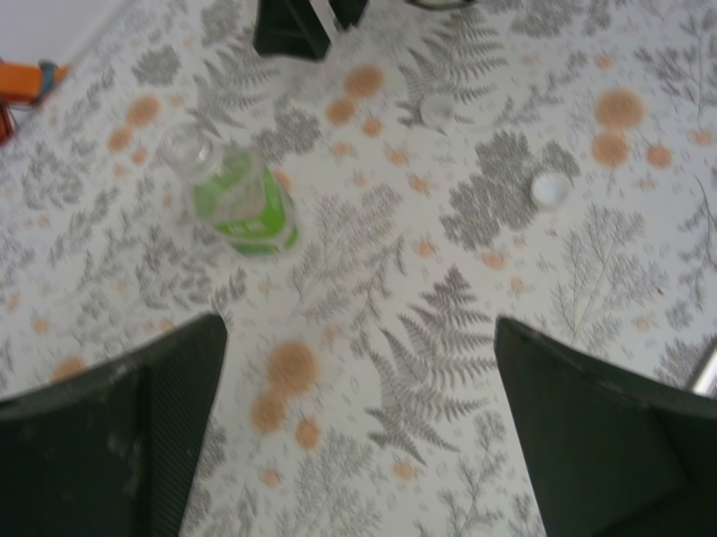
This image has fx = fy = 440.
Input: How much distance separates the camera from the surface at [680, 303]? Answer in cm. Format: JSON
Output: {"answer_cm": 33.4}
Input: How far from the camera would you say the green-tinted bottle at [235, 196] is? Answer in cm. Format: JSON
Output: {"answer_cm": 30.1}
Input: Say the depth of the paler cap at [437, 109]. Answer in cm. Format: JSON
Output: {"answer_cm": 41.9}
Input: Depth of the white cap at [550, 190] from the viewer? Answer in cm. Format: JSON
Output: {"answer_cm": 37.0}
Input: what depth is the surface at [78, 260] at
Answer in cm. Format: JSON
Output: {"answer_cm": 45.0}
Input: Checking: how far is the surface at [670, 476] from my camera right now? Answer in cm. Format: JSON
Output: {"answer_cm": 6.6}
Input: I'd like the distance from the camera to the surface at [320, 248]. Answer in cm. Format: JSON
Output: {"answer_cm": 40.2}
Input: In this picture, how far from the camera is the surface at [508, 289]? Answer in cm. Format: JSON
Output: {"answer_cm": 36.1}
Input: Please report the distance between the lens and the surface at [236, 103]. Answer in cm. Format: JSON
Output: {"answer_cm": 46.9}
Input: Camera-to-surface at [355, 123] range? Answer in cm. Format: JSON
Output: {"answer_cm": 43.3}
